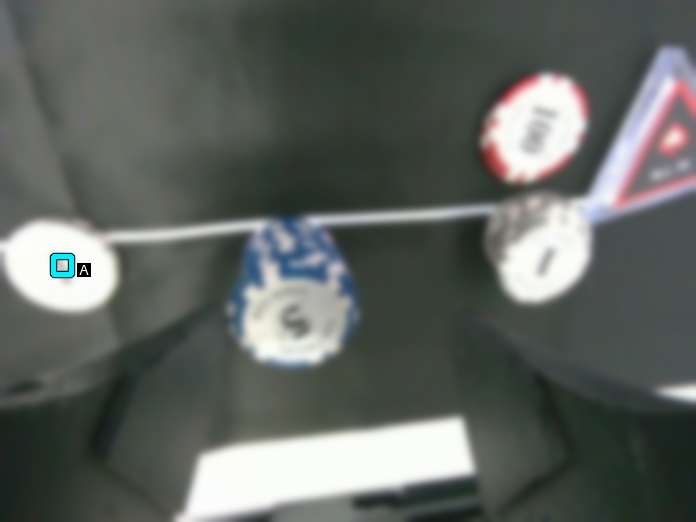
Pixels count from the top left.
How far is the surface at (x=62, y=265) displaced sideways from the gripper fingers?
Left 10.6 centimetres.

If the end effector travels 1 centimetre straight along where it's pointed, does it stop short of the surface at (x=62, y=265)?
Yep.

